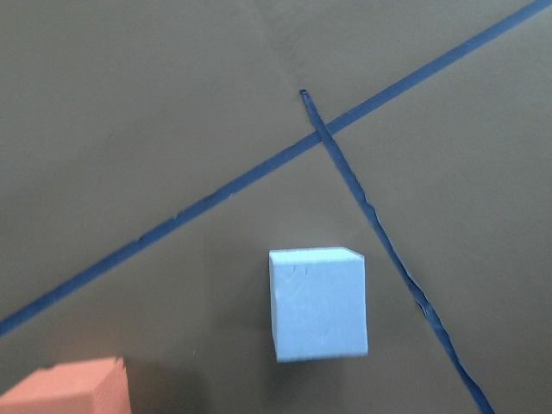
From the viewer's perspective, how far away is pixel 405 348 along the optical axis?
0.316 m

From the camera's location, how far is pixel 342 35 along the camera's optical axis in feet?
1.029

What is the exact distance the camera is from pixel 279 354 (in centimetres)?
25.5

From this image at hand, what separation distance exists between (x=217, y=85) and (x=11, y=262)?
0.204m

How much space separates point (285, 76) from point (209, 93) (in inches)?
2.36

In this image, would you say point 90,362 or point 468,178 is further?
point 468,178

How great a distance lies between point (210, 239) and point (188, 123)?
0.090 metres

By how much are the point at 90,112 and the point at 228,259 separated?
15.2 centimetres

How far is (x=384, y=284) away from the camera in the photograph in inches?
12.39

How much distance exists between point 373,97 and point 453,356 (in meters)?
0.214

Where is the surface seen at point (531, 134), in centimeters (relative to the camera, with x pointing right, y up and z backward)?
(20.6, 6.1, -32.2)

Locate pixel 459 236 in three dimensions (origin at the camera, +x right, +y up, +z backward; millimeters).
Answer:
(145, -22, -318)

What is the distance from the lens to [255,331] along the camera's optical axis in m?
0.309

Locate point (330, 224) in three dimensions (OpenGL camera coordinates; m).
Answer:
(0.042, -0.012, -0.312)

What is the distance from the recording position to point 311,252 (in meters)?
0.297

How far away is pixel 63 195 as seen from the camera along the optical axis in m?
0.301

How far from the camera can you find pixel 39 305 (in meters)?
0.299

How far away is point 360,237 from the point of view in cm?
31.4

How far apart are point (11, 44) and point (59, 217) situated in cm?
13.5
